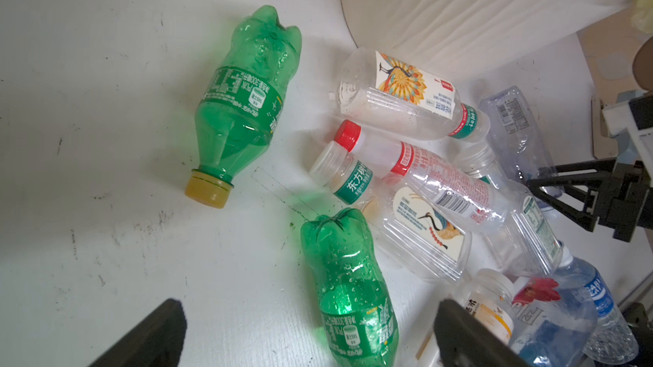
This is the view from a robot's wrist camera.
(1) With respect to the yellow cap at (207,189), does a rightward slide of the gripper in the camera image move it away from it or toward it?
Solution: away from it
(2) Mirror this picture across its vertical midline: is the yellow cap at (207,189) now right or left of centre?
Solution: right
